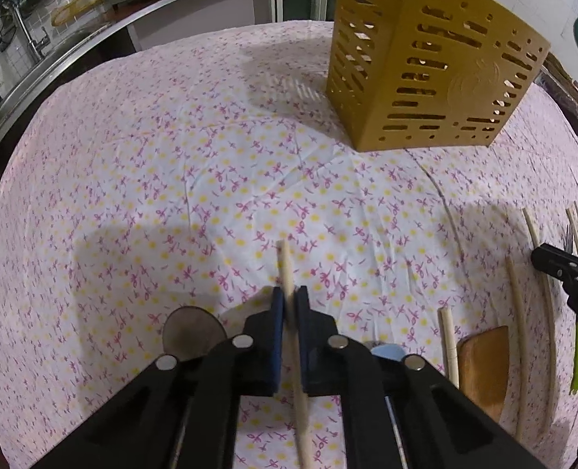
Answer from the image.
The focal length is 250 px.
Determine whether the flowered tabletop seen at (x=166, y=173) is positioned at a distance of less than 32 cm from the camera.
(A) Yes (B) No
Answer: (A)
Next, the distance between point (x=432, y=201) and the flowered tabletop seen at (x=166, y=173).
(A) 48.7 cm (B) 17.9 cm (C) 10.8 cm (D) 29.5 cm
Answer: (B)
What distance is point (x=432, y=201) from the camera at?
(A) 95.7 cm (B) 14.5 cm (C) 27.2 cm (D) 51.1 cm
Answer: (B)
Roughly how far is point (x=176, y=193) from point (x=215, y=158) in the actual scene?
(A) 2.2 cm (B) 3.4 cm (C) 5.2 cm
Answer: (B)
